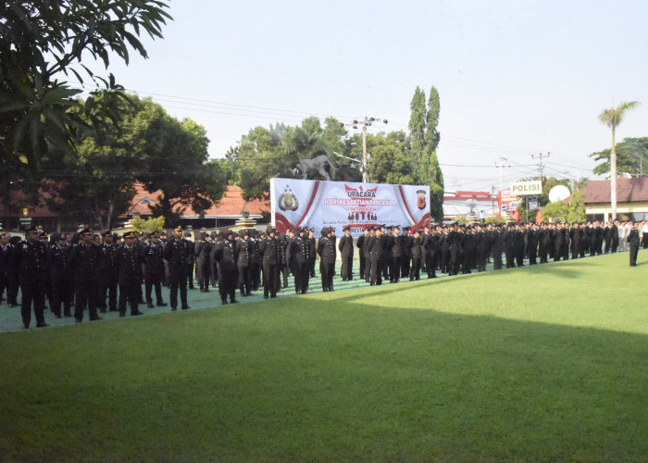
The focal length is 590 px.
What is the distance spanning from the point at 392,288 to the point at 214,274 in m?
5.72

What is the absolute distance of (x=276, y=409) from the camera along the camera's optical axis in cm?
545

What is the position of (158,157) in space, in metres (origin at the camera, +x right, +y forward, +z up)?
(-10.96, 39.44, 4.88)

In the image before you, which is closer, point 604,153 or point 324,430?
point 324,430

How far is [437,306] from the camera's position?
1197cm

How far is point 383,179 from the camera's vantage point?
2062 inches

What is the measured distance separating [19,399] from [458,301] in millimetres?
9012

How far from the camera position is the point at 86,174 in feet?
120

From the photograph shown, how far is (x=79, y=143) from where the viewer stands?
4320 mm

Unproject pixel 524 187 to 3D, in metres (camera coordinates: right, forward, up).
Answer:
(19.64, 58.28, 4.31)

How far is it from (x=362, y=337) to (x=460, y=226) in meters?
14.9

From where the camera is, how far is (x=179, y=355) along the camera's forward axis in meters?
7.89

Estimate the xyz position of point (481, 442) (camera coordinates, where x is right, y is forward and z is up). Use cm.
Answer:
(120, 454, -161)

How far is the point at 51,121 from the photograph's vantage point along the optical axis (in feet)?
11.1

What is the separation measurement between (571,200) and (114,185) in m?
31.6

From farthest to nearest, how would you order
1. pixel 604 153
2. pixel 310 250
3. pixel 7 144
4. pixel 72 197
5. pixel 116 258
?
pixel 604 153
pixel 72 197
pixel 310 250
pixel 116 258
pixel 7 144

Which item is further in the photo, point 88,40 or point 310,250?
point 310,250

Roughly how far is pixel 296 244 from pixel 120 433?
11091mm

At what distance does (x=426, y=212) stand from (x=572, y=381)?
90.7 feet

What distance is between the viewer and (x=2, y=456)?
444 centimetres

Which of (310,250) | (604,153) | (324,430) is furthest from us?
(604,153)

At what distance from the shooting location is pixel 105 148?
35.3 m

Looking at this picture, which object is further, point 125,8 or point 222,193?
point 222,193
